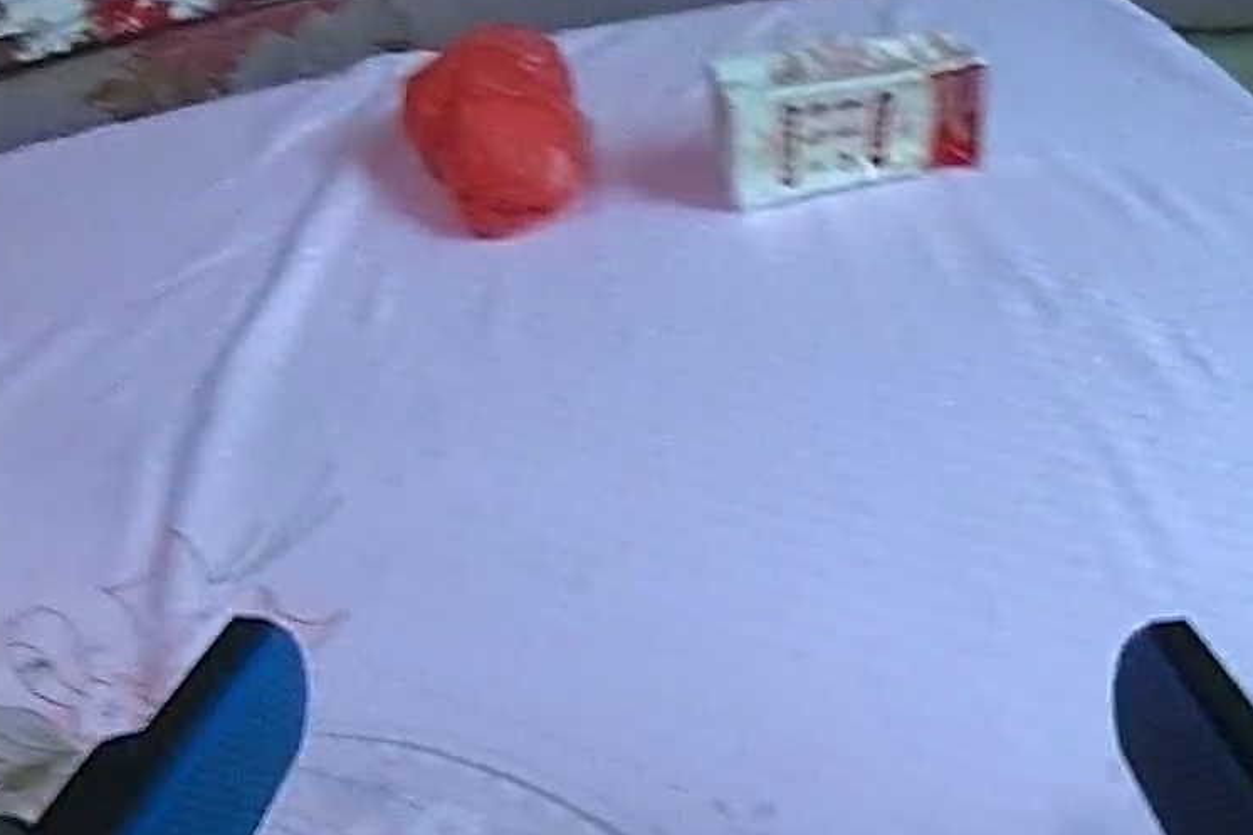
<question>which way does the small white-and-red carton @ column 852, row 120 need to move to get to the crumpled red bag @ column 496, row 131? left or right?</question>
<answer>Left.</answer>
<question>So the gripper opens to 6 inches. Is the crumpled red bag @ column 496, row 131 narrow enough for it?</question>
<answer>Yes.</answer>
<question>Is a finger opening of 0.93 inches too small for the small white-and-red carton @ column 852, row 120?</question>
<answer>Yes.</answer>
